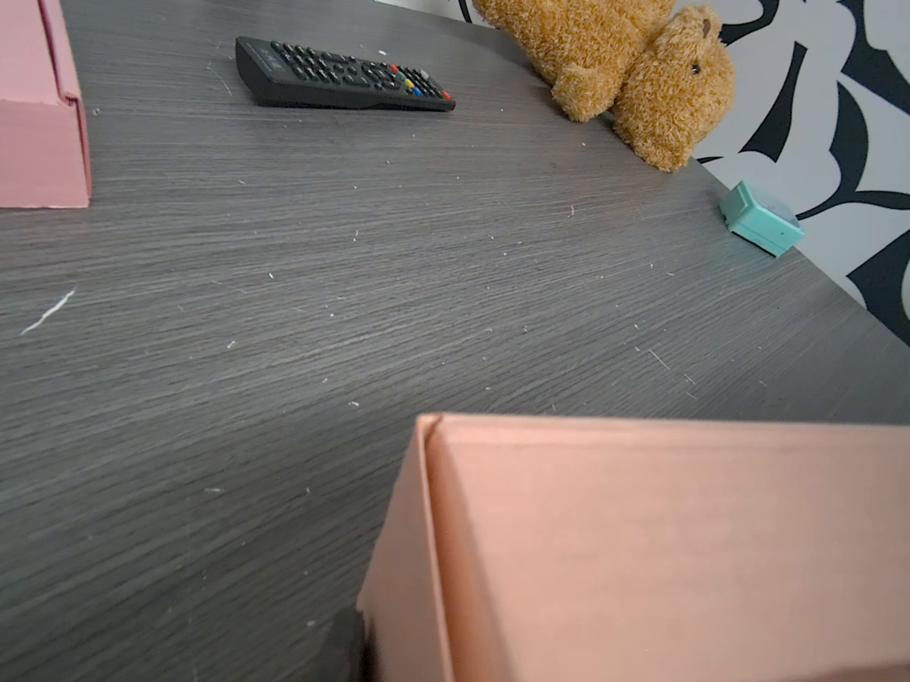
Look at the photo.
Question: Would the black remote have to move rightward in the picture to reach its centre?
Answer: yes

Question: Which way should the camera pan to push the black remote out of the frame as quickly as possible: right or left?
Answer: right

